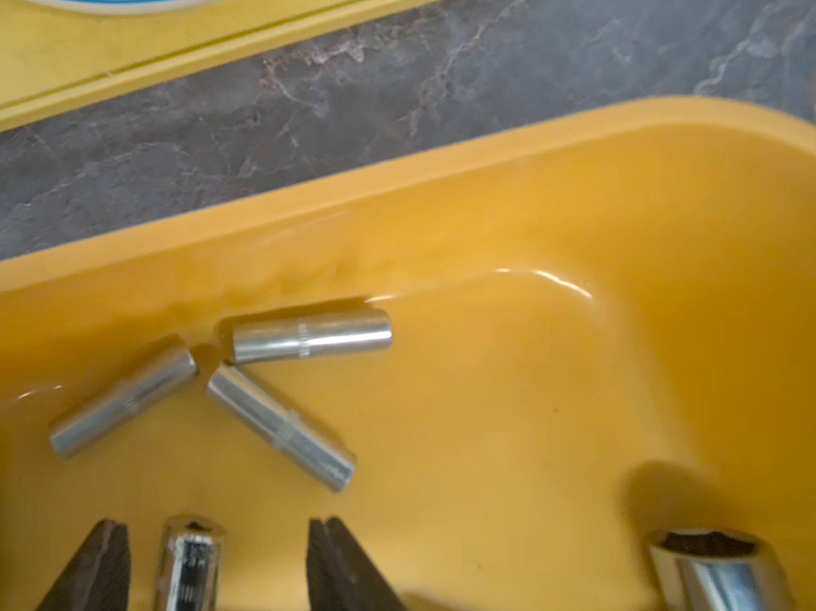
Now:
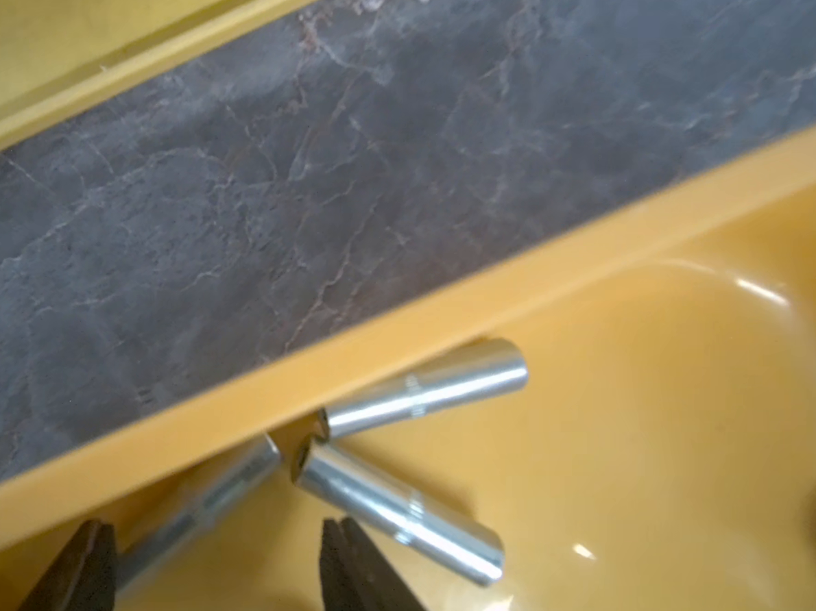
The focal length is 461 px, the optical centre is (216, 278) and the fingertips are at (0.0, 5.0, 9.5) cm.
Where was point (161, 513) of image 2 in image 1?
[101, 400]
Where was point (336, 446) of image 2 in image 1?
[238, 370]
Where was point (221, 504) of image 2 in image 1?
[146, 398]
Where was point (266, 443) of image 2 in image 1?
[186, 355]
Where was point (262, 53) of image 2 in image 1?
[231, 83]
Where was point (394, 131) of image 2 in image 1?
[323, 151]
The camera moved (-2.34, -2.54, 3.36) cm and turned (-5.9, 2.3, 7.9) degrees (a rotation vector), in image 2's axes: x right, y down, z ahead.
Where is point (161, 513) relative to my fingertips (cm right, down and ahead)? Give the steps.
Match in image 1: (101, 400)
Lens distortion: small
Without the rotation = (101, 400) rotated by (5.9, -2.3, -7.9) degrees = (99, 367)
Shift in y = 367 - 513 = -146 px
Pixels from centre = 367 - 278 = 89 px
Depth = (focal length * move down - pixels from centre * move ahead) / shift = (461 * (-2.54) - 89 * 3.36) / (-146) = (-1170.94 - 299.04) / (-146) = -1469.98 / (-146) = 10.1 cm
Right of the camera ≈ -1.2 cm
Down from the camera ≈ 4.8 cm
From the fingertips = (right, down, depth) - fingertips = (-1.2, 4.8, 10.1) - (0.0, 5.0, 9.5) = (-1.2, -0.2, 0.6) cm
Between the fingers? maybe
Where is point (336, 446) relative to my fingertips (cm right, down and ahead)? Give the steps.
Match in image 1: (238, 370)
Lens distortion: small
Without the rotation = (238, 370) rotated by (5.9, -2.3, -7.9) degrees = (228, 319)
Shift in y = 319 - 446 = -127 px
Pixels from centre = 319 - 278 = 41 px
Depth = (focal length * move down - pixels from centre * move ahead) / shift = (461 * (-2.54) - 41 * 3.36) / (-127) = (-1170.94 - 137.76) / (-127) = -1308.7 / (-127) = 10.3 cm
Right of the camera ≈ 2.7 cm
Down from the camera ≈ 3.5 cm
From the fingertips = (right, down, depth) - fingertips = (2.7, 3.5, 10.3) - (0.0, 5.0, 9.5) = (2.7, -1.5, 0.8) cm
Between the fingers? maybe
